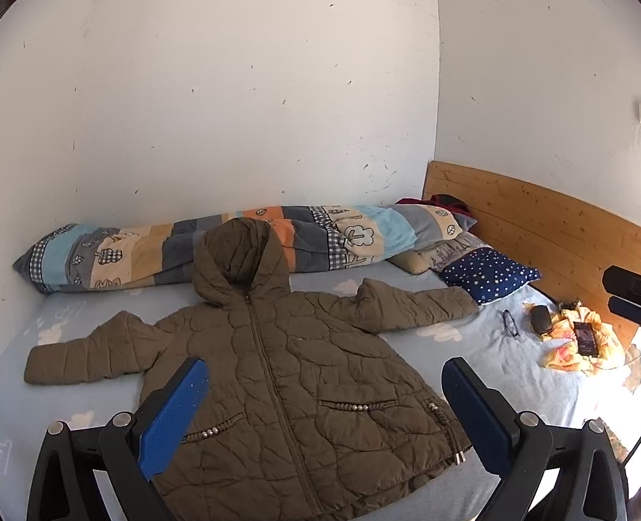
[request] Taking the coat at <282, 375> as the reference, how far behind it is the rolled quilt at <180, 249> in depth (cm)?
[reply] about 35.1 cm
[request] Which is at less depth: the bed at <508, 365> or the spot at <137, 224>?
[reply] the bed at <508, 365>
[request] The spot at <354, 95>: how much farther than the spot at <95, 337> (cm)?
[reply] about 70.1 cm
[request] Camera distance of the spot at <356, 154> (cm)?
[reply] about 130.7 cm
[request] Which sits in front relative to the camera, the spot at <400, 95> or the spot at <216, 407>?
[reply] the spot at <216, 407>
[request] Let me know the depth of the spot at <103, 223>. Give it in cm.
[reply] about 103.4 cm
